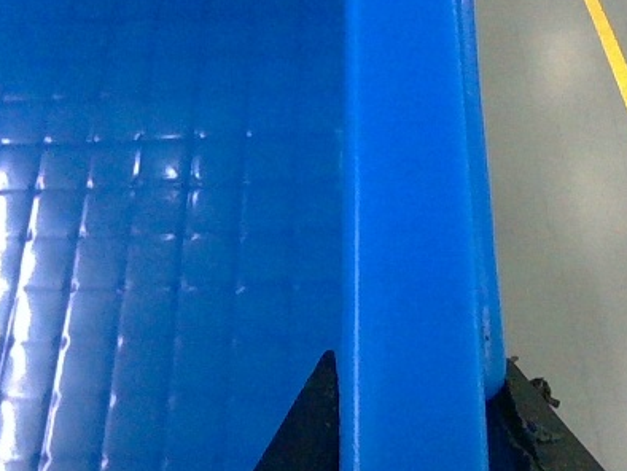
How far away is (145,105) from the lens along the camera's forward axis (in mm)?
274

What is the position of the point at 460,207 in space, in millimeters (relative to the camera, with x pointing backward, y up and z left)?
(-74, 3, -17)

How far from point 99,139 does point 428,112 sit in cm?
21.9

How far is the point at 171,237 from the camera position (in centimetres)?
25.0

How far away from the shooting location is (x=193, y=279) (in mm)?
243

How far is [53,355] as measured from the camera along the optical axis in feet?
0.78

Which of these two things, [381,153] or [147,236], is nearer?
[381,153]

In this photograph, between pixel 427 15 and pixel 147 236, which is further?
pixel 147 236

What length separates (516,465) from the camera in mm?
72

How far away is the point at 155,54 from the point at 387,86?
22.2cm

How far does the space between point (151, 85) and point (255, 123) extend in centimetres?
5.0

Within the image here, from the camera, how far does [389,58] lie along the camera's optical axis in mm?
82

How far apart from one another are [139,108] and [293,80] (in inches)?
2.62

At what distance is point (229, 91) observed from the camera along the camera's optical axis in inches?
10.64

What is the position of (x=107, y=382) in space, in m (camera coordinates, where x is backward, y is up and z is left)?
(-0.232, -0.052, 0.073)

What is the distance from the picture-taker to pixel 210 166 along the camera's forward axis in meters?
0.26

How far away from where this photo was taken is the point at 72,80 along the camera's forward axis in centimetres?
28.2

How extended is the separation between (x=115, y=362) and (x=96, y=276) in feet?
0.11

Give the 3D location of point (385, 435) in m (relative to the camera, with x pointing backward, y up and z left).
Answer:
(-0.069, -0.022, -0.008)

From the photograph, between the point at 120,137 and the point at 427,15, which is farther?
the point at 120,137

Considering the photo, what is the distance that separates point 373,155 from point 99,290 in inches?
7.55
